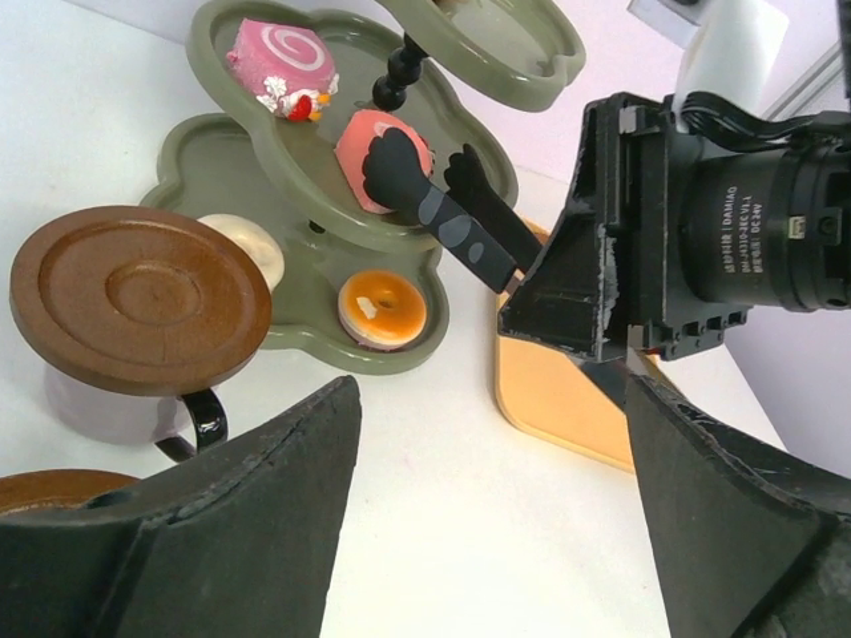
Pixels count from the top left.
Which half of the photo, right or left, would you crop off to keep the pink swirl cake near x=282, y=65?
right

With pixel x increasing to the right, is the image centre's x minus the pink swirl cake's x-coordinate positive or negative?
positive

